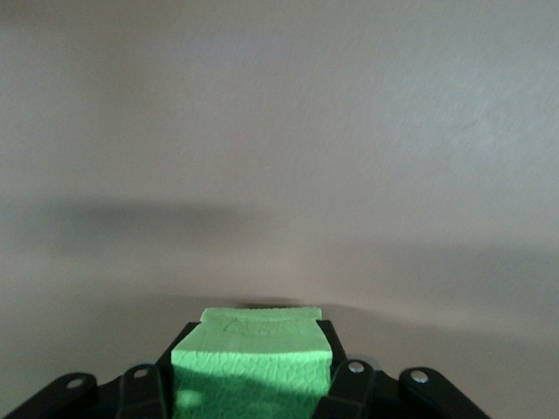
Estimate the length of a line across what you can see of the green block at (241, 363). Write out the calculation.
Real span ≈ 5.6 cm
Edges: (172, 363), (330, 363)
Apparent span = 330 - 172 = 158 px
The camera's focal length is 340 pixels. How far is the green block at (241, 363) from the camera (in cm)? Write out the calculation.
Depth = focal length × real span / apparent span = 340 × 5.6 / 158 = 12.1 cm
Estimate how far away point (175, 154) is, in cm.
19.6
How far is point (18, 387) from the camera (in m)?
0.220
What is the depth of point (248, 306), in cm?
20.2
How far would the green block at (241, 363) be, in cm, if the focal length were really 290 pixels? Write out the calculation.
Depth = focal length × real span / apparent span = 290 × 5.6 / 158 = 10.3 cm
